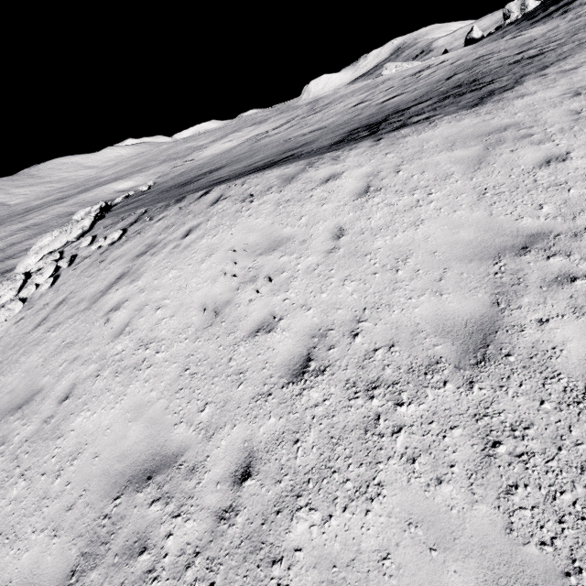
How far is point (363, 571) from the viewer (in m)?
2.47

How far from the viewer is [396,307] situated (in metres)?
4.14

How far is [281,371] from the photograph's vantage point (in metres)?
4.08

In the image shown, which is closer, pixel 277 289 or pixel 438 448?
pixel 438 448

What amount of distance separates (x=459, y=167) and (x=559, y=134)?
2011 millimetres

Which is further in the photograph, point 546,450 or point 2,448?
point 2,448

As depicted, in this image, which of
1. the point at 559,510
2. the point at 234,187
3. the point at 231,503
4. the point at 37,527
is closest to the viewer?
the point at 559,510

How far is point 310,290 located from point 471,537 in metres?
3.49

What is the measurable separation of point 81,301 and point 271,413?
6.89 meters

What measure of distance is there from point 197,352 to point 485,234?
4.94 meters

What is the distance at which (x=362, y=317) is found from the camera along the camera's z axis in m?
4.23

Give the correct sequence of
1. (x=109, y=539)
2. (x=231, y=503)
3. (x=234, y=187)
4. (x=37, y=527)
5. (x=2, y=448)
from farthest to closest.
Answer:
(x=234, y=187) > (x=2, y=448) > (x=37, y=527) > (x=109, y=539) > (x=231, y=503)

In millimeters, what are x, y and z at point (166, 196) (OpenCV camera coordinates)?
(-5417, -4126, 12516)

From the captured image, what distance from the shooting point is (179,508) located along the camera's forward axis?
3.34 meters

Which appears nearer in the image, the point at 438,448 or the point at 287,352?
the point at 438,448

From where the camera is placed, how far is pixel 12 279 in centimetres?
1220

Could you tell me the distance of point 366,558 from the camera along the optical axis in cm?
251

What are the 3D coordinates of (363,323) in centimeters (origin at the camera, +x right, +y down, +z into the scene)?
(100, 43, 414)

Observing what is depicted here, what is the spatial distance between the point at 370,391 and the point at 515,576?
5.76ft

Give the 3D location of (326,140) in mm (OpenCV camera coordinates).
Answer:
(1328, -6057, 11641)

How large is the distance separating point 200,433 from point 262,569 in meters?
1.63

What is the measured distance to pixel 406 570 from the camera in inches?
93.7

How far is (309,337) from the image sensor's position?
4.31 meters
